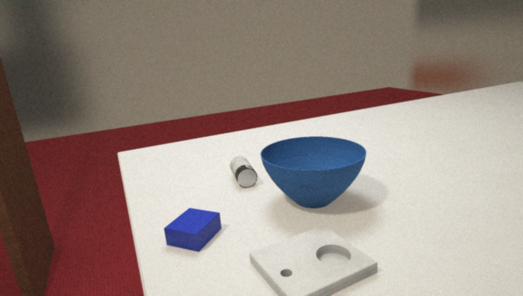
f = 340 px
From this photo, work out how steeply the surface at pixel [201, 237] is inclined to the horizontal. 90 degrees.
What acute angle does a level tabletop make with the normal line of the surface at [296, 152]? 25 degrees.
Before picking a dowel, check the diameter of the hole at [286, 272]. 0.4 inches.
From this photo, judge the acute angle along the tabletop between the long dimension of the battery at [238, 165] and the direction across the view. 75 degrees.
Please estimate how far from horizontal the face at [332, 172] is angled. 81 degrees.
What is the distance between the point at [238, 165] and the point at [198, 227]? 5.4 inches.
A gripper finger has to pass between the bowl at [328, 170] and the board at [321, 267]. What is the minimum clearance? 1.3 inches.
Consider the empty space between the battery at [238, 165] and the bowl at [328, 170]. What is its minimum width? 1.3 inches.
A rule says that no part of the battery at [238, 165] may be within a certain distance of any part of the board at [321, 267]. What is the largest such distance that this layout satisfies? 5.2 inches.
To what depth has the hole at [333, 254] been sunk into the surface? 0.3 inches.
